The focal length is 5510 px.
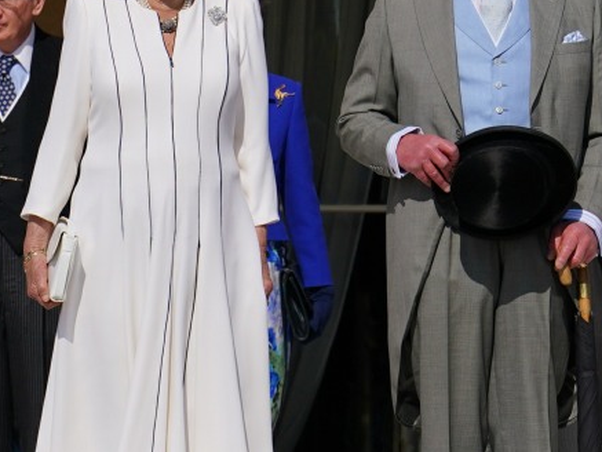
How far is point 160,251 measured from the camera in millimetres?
11095

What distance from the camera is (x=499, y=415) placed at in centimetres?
1116

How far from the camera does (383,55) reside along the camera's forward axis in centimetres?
1151

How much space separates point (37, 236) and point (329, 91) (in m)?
7.41

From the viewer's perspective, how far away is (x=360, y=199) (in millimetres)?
18515

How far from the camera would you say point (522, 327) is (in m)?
11.1

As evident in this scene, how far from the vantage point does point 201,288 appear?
438 inches

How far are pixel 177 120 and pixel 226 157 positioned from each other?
7.4 inches

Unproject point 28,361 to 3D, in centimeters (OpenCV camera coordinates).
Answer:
(-71, 35, 1426)

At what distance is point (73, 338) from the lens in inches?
441

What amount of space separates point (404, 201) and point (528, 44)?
41 centimetres

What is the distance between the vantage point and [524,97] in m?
11.3

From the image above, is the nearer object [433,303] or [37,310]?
[433,303]

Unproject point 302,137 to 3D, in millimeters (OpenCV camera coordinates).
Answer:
(4, -232, 14406)

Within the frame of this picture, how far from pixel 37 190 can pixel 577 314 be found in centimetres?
116

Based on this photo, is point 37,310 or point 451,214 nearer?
point 451,214

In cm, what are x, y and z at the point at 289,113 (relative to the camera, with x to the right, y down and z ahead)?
(-3, -29, 1433)

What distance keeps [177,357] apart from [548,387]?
76 centimetres

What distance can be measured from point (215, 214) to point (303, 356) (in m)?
7.34

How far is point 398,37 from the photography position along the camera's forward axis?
11436 millimetres
